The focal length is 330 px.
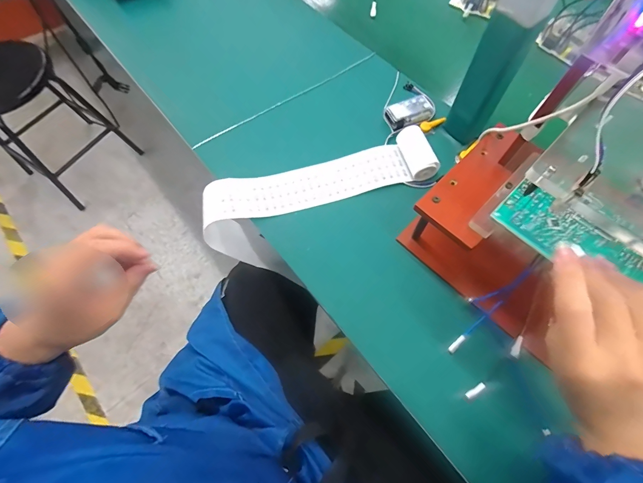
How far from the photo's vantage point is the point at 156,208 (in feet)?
4.35

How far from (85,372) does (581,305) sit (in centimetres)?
130.6

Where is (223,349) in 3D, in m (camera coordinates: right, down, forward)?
(-0.135, 0.150, 0.456)

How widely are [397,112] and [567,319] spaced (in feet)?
1.23

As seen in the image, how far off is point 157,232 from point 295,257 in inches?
40.59

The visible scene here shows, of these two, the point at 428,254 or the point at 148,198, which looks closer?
the point at 428,254

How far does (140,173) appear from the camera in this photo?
151.5 cm

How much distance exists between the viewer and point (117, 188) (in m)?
1.49

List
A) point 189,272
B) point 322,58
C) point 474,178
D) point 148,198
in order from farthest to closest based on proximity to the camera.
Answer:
point 148,198
point 189,272
point 322,58
point 474,178

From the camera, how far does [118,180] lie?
1468 mm

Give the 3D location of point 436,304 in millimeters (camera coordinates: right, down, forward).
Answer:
(148, 81, 423)

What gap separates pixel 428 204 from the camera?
1.096 feet

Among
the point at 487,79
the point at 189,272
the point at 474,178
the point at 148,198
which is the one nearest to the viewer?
the point at 474,178

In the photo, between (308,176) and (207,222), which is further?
(308,176)

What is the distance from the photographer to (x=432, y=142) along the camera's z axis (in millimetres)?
497

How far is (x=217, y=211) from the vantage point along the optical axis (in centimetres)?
41.8

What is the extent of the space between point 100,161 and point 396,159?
1.34 metres

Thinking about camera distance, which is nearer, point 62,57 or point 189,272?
point 189,272

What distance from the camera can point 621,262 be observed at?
0.28 m

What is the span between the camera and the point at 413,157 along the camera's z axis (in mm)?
455

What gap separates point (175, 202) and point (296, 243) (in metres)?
1.05

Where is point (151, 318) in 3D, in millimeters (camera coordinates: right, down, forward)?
(-589, 265, 1137)

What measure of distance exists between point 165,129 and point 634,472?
5.719 feet
